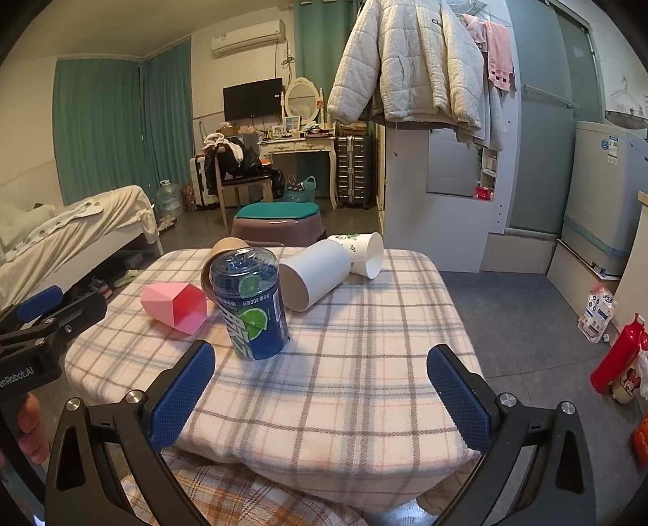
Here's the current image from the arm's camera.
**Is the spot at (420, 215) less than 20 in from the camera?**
No

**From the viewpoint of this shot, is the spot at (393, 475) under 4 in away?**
No

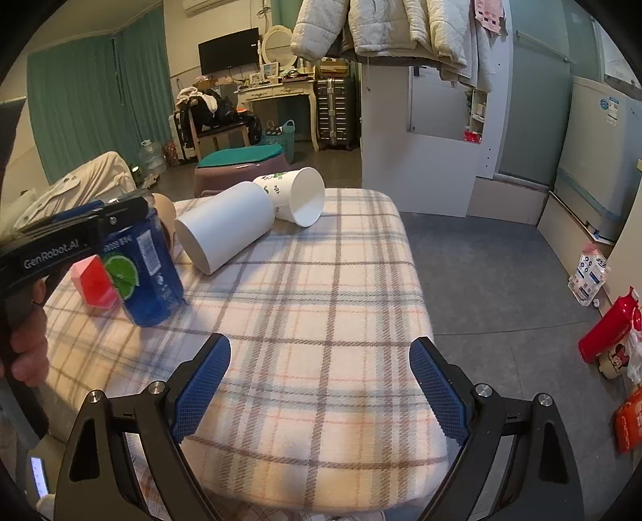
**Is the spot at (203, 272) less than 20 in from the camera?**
Yes

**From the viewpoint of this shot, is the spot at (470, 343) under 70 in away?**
Yes

